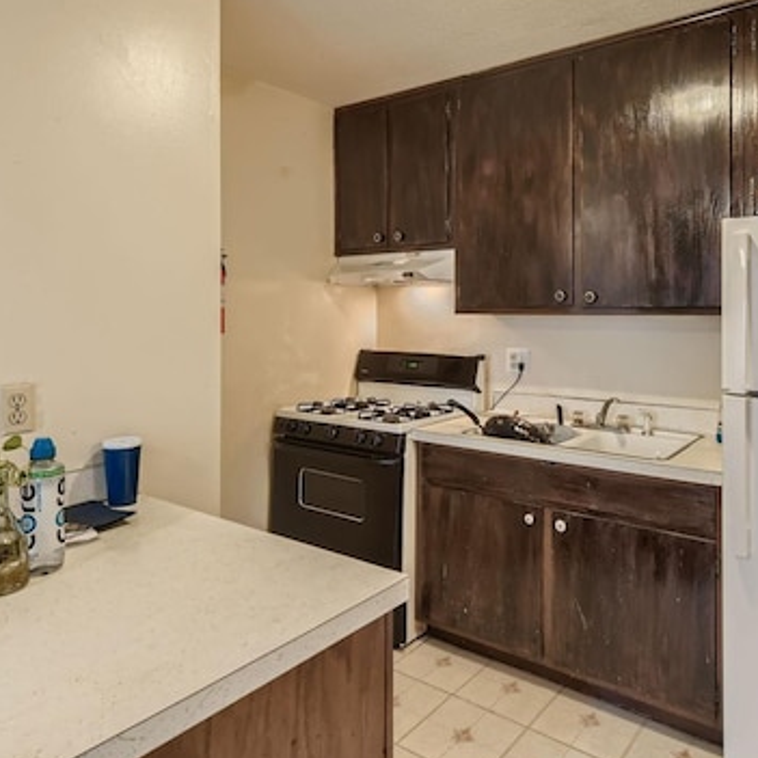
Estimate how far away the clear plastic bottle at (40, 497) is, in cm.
117.0
